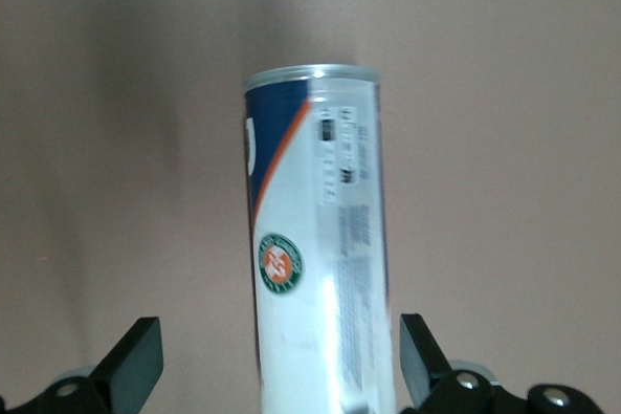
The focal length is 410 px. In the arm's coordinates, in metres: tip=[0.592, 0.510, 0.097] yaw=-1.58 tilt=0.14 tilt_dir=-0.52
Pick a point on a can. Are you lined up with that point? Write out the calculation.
Can: pixel (317, 256)
Where the gripper would land: (281, 307)
Offset right in the image ≈ 0.016 m
Offset up in the image ≈ 0.023 m
Image right, in the arm's axes = (cos(yaw), sin(yaw)) = (cos(-1.58), sin(-1.58)) = (-0.009, -1.000)
Image up, in the arm's axes = (-sin(yaw), cos(yaw)) = (1.000, -0.009)
Move = offset right × image right + offset up × image up = 0.016 × (-0.009, -1.000) + 0.023 × (1.000, -0.009) = (0.023, -0.016) m
Goal = tip + move = (0.592, 0.510) + (0.023, -0.016) = (0.615, 0.494) m
Length of the move = √(0.023² + (-0.016)²) = 0.028 m
Lined up (within 0.02 m)? 0.028 ≥ 0.02, so no
